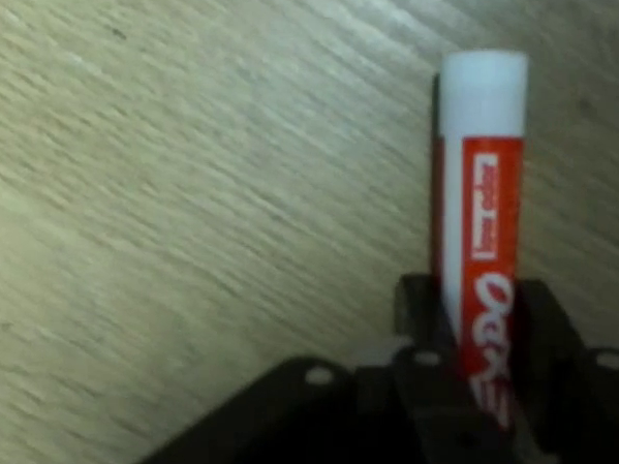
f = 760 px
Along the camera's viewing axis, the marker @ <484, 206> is 15.6cm out.
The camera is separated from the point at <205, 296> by 18.2cm.
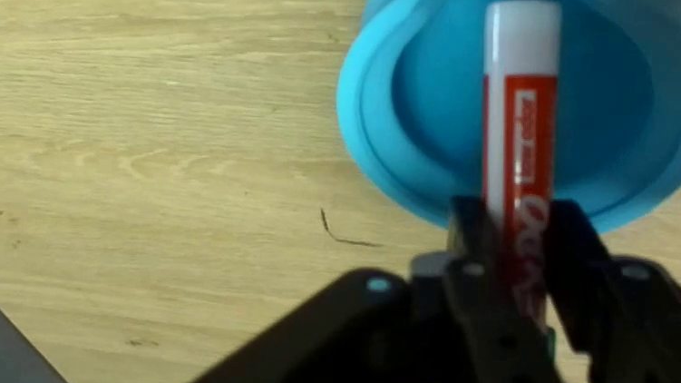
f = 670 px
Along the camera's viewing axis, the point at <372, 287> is 11.8cm out.
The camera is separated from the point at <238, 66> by 27.9cm.
